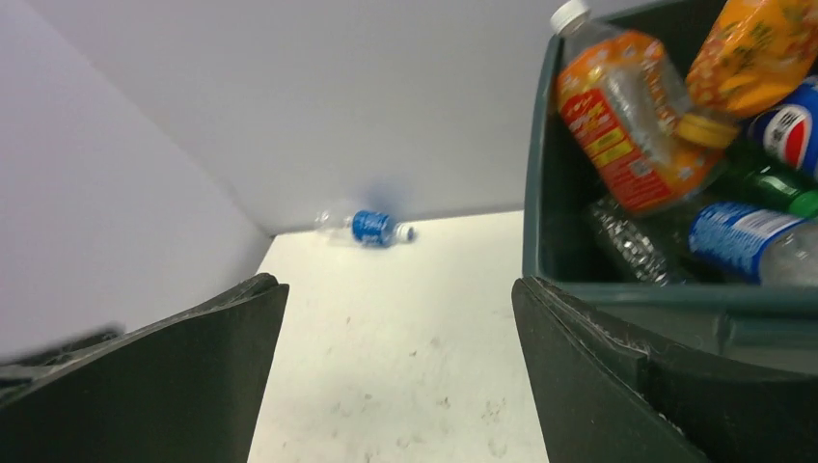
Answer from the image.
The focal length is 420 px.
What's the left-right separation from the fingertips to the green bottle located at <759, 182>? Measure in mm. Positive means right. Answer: 272
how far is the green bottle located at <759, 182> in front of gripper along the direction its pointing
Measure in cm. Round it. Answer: 15
